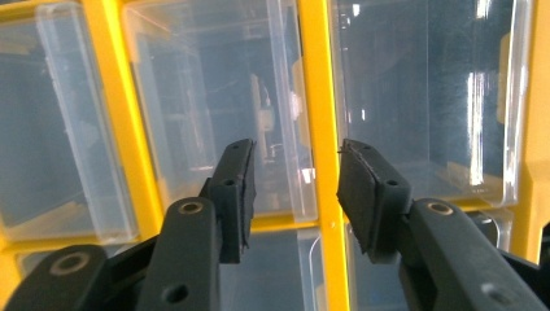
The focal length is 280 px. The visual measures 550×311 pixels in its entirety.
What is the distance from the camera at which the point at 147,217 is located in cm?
14.6

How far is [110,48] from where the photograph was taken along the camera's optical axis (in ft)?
0.419

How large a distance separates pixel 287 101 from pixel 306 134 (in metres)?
0.018

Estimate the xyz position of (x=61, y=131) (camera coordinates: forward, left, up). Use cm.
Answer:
(14.4, 11.0, 1.2)

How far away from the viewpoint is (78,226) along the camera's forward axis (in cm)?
15.5

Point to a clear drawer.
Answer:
(214, 97)

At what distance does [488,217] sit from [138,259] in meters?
0.159

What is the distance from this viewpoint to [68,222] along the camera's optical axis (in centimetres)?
15.5

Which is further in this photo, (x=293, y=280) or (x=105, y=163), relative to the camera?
(x=293, y=280)

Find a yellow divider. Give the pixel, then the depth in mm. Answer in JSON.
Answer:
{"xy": [317, 130], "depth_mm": 135}

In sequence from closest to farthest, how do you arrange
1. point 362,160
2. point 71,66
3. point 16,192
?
point 362,160
point 71,66
point 16,192

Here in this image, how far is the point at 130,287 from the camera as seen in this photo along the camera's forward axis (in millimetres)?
62

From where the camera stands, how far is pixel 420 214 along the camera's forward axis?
0.220 ft

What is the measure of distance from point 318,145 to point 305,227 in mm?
44

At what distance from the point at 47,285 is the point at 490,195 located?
0.573ft

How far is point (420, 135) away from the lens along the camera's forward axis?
198mm

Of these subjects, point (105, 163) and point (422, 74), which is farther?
point (422, 74)

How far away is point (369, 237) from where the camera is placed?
81 mm

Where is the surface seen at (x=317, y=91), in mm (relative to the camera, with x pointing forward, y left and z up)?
(131, -20, 30)
